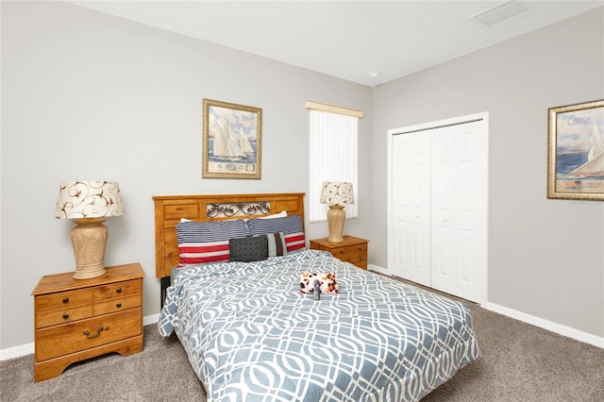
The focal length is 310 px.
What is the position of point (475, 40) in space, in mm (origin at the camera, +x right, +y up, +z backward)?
(1736, 1613, -3070)

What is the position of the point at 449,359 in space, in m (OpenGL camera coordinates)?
(0.84, -0.90, -1.74)

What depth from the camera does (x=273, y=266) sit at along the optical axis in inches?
105

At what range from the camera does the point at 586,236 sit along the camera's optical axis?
8.50ft

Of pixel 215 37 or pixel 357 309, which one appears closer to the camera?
pixel 357 309

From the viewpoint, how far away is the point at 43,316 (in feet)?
6.63

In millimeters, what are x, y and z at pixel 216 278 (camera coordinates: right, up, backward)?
(-647, -590, -2320)

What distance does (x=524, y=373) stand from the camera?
6.95 feet

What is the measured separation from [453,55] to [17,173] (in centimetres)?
423

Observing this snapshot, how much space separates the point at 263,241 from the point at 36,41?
93.4 inches

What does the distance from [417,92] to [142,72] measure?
3128mm

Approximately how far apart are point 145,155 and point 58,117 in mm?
677

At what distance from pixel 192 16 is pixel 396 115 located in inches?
108

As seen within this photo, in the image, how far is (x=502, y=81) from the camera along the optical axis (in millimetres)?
3102

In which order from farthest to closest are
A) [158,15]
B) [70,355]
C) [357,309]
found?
[158,15] > [70,355] > [357,309]

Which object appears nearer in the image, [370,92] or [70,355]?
[70,355]

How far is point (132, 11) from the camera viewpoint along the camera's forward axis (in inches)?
102

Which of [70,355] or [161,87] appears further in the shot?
[161,87]

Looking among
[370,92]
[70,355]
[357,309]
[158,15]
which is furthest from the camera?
[370,92]

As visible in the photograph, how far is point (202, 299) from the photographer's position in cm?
194

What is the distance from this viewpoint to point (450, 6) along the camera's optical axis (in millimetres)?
2500

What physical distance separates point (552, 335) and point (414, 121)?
2.65 m

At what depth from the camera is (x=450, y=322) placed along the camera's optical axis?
1.77 m
